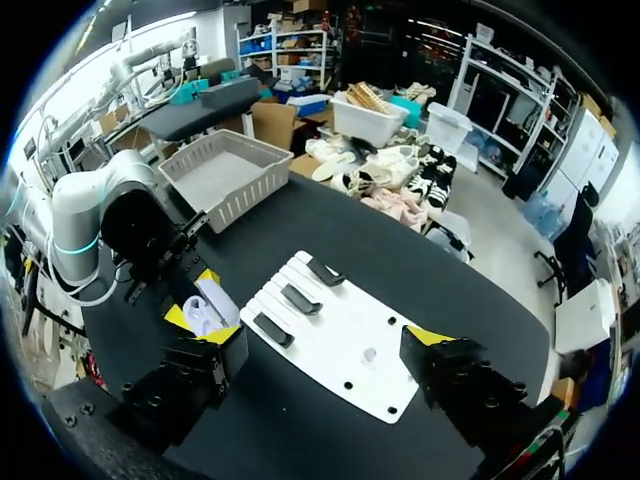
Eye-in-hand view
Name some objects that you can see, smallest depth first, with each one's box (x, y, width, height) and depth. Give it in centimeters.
white plastic board: [240, 251, 178, 173]; 28.7 cm
gray plastic basket: [159, 130, 134, 103]; 52.0 cm
pink cloth: [361, 188, 67, 44]; 70.1 cm
black white sneaker: [425, 176, 26, 43]; 77.0 cm
white shoe: [330, 163, 62, 34]; 78.0 cm
white shoe: [367, 145, 53, 44]; 86.3 cm
white storage bin: [426, 103, 46, 52]; 96.6 cm
white storage bin: [331, 92, 78, 56]; 103.7 cm

